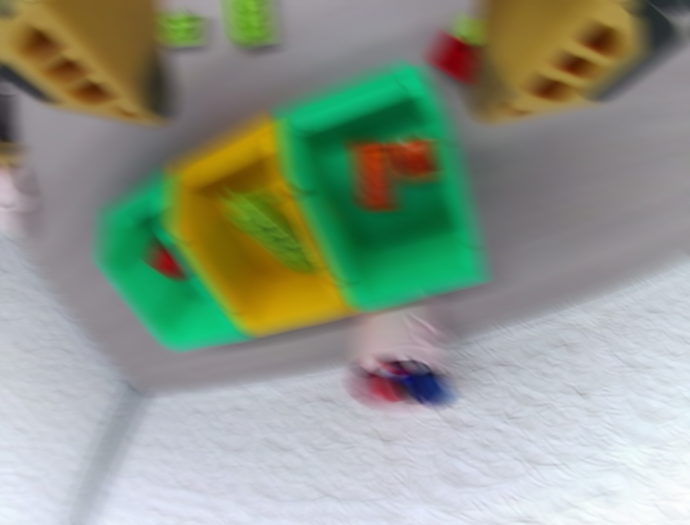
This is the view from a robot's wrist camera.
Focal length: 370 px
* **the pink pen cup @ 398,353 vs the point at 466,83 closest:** point at 466,83
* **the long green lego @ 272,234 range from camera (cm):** 35.8
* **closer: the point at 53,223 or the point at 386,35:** point at 386,35
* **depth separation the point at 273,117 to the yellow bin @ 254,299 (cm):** 10.3
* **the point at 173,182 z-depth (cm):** 30.8
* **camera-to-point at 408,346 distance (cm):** 31.2
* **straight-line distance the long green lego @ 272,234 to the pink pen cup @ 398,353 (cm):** 16.8
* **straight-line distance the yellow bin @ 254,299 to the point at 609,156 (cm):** 41.9
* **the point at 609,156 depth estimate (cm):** 26.8
